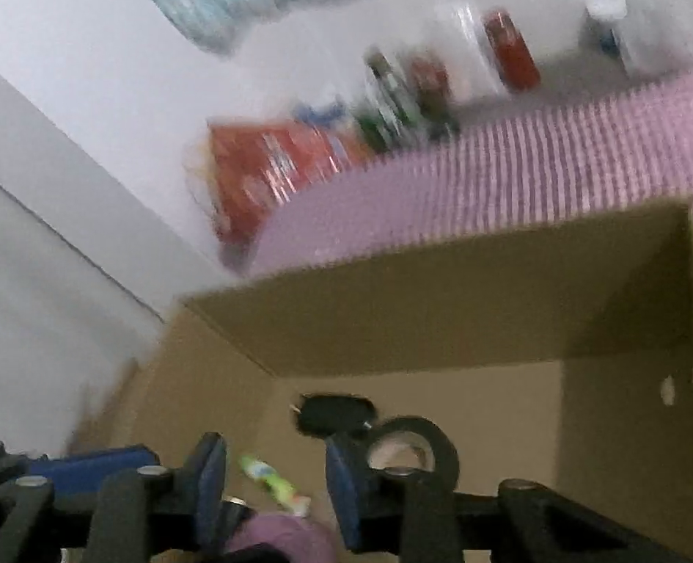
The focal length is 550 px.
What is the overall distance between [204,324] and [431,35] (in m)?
1.15

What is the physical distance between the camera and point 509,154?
18.83 inches

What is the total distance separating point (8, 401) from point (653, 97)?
1315mm

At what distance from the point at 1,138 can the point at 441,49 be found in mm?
1040

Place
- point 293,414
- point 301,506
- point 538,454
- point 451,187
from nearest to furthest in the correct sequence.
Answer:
point 538,454 < point 301,506 < point 293,414 < point 451,187

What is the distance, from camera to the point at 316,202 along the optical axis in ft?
1.95

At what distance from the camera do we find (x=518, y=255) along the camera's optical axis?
0.27 meters

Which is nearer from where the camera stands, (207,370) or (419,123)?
(207,370)

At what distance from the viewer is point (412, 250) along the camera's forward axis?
0.939 feet

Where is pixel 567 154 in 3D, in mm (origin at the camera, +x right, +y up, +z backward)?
(189, 108, -432)

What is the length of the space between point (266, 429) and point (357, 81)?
1.19m

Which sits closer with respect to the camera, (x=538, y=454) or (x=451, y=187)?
(x=538, y=454)

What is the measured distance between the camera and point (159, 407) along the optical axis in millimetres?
348

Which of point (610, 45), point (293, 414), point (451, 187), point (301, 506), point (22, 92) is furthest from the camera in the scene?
point (610, 45)

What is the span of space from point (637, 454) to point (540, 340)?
0.09 meters

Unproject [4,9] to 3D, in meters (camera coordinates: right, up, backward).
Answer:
(-0.657, 0.567, -0.845)

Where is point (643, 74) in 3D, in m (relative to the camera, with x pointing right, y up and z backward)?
(0.690, 0.477, -1.062)

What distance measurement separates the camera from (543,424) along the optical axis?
1.013 ft

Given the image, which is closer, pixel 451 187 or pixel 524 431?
pixel 524 431

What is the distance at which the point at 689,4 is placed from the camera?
1.03 meters

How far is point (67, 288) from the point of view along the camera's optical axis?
48.61 inches

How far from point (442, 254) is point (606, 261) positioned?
0.280 feet

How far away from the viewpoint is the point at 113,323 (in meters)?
1.33
